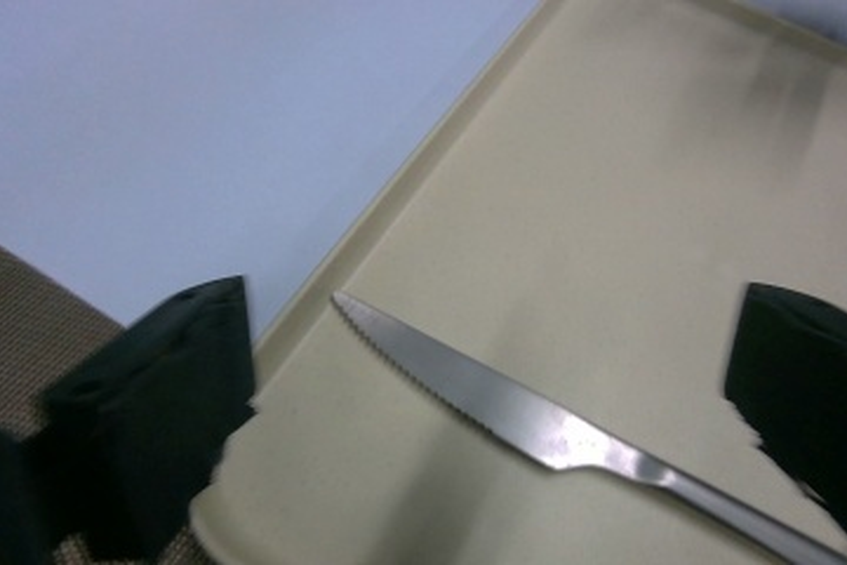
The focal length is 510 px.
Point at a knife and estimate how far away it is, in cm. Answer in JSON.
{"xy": [528, 420], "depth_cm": 17.4}
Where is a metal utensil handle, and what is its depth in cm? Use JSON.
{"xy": [772, 530], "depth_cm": 16.9}
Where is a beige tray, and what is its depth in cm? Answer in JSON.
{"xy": [678, 154], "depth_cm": 25.2}
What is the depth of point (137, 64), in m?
0.24
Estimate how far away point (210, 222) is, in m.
0.20
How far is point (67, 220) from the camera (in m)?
0.19
